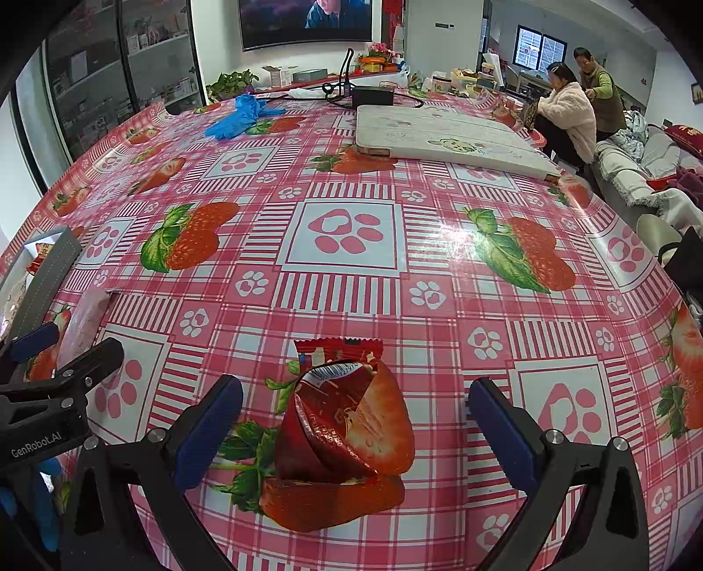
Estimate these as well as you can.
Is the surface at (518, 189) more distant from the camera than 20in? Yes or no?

No

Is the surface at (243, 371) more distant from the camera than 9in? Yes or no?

No

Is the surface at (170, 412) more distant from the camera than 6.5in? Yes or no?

No

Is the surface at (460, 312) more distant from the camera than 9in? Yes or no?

No

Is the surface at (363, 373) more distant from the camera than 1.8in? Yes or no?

Yes

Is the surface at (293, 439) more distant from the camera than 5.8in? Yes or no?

No

